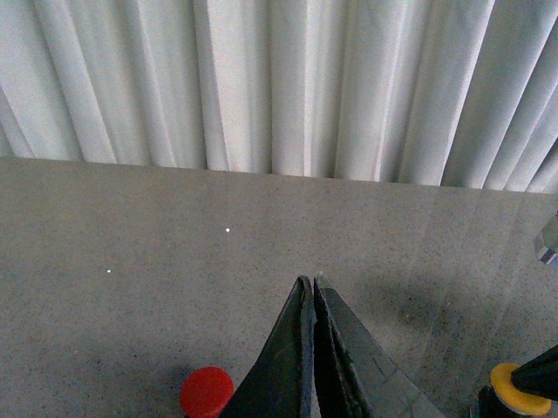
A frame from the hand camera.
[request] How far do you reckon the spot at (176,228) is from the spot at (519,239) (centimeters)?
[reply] 54.3 cm or so.
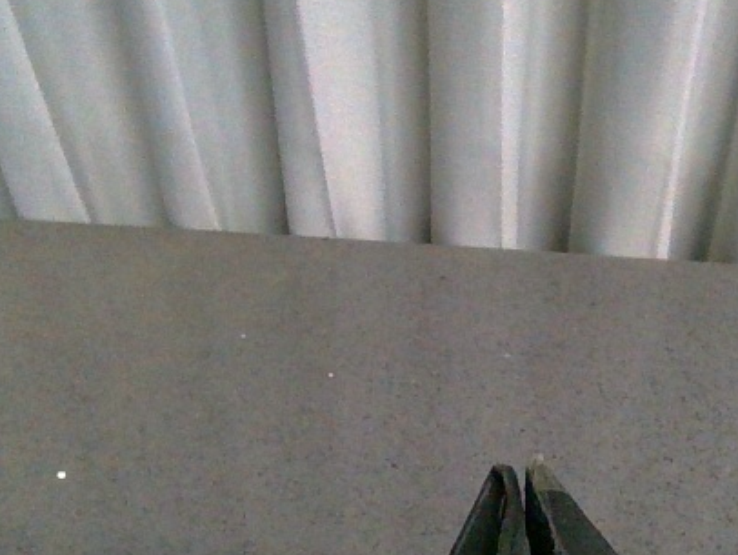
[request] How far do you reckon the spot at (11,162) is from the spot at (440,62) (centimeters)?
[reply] 41.2 cm or so.
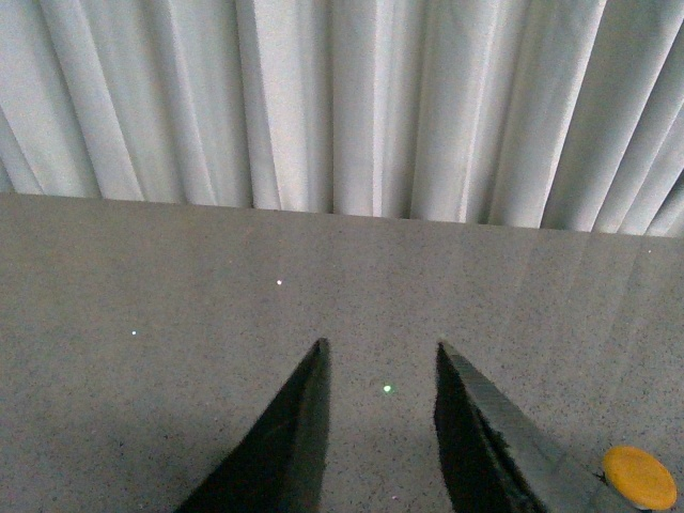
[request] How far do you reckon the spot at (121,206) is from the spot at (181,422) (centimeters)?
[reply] 51.5 cm or so.
